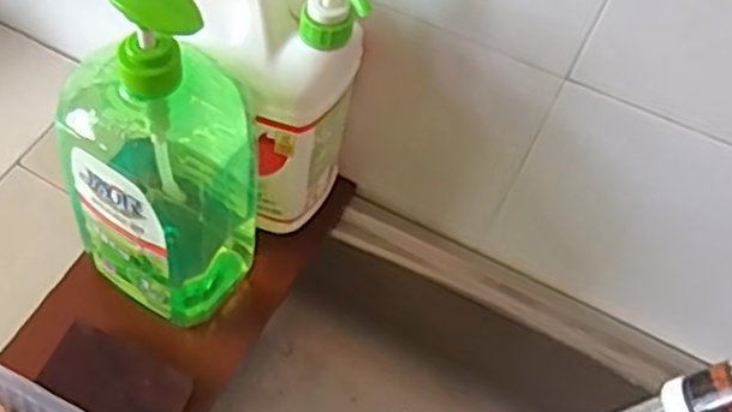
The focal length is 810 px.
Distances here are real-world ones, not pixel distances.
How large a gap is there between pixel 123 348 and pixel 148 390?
3.5 cm

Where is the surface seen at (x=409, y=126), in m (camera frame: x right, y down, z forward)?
(0.031, -0.063, 0.663)

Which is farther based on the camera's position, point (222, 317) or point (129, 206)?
point (222, 317)

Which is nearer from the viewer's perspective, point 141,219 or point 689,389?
point 689,389

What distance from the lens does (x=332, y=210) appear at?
2.170 ft

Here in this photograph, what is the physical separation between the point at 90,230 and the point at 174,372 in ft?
0.386

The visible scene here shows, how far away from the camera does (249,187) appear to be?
0.558 meters

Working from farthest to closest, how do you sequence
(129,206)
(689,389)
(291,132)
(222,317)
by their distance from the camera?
(222,317) → (291,132) → (129,206) → (689,389)

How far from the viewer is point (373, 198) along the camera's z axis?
0.709 metres

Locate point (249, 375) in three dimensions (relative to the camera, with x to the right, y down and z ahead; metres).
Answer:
(-0.110, 0.159, 0.753)

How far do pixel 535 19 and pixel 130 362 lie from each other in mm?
345

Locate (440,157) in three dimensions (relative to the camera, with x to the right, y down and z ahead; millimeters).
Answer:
(55, -38, 666)

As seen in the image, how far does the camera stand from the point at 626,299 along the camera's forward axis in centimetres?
67.0

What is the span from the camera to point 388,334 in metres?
1.000

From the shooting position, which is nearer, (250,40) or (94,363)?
(250,40)

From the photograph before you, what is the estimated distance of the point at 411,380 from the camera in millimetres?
860

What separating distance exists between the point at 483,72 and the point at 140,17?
0.799ft

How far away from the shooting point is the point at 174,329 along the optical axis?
618 millimetres

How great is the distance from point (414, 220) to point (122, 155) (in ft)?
0.836

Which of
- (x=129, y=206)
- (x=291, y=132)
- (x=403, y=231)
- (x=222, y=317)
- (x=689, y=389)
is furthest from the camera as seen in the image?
(x=403, y=231)

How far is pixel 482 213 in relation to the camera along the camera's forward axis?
2.192 ft

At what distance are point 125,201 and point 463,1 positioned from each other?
24.0cm

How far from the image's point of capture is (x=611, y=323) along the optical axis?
67.7cm
